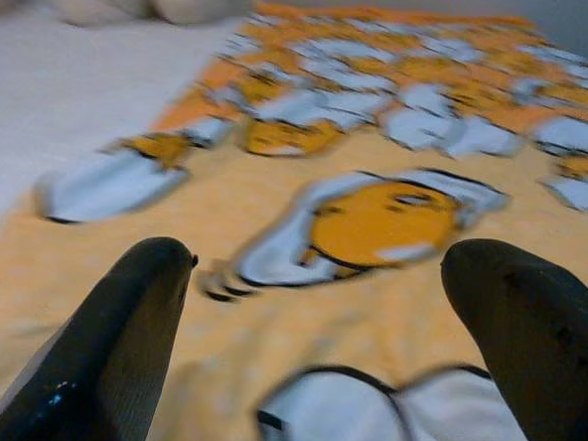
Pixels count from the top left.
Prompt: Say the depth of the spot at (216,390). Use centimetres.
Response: 24.8 cm.

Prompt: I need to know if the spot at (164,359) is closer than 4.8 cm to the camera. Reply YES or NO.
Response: NO.

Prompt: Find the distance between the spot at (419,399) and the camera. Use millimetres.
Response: 250 mm.

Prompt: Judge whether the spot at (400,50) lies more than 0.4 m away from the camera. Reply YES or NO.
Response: YES.

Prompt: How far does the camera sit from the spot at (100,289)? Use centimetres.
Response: 7.3 cm.

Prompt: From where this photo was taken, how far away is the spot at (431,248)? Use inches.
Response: 13.3 in.

